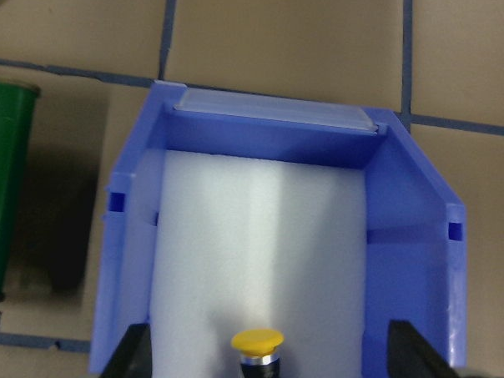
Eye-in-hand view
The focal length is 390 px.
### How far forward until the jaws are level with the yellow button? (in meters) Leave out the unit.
0.114

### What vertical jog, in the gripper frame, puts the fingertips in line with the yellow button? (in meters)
0.064 down

